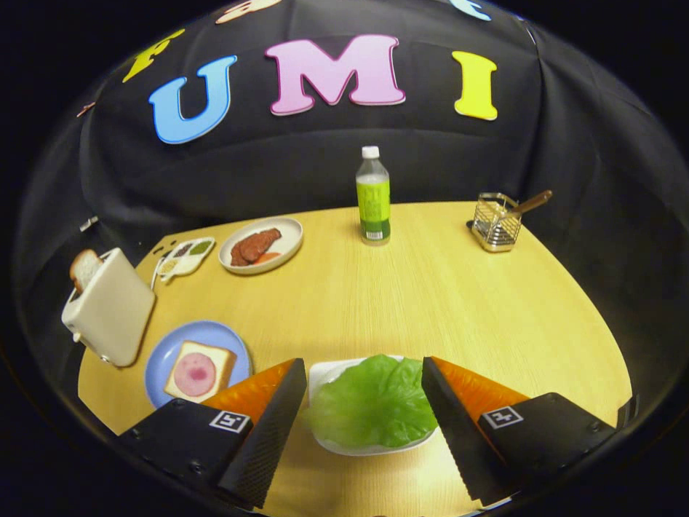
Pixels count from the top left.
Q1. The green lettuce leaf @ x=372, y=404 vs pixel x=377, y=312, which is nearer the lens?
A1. The green lettuce leaf @ x=372, y=404.

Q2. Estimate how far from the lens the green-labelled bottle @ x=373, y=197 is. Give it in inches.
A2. 16.3 in.

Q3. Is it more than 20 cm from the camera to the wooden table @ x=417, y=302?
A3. Yes.

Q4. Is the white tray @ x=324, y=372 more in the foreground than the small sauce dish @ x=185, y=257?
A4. Yes.

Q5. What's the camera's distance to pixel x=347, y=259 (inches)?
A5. 18.2 in.

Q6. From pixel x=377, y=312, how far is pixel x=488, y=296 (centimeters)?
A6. 18.3 cm.

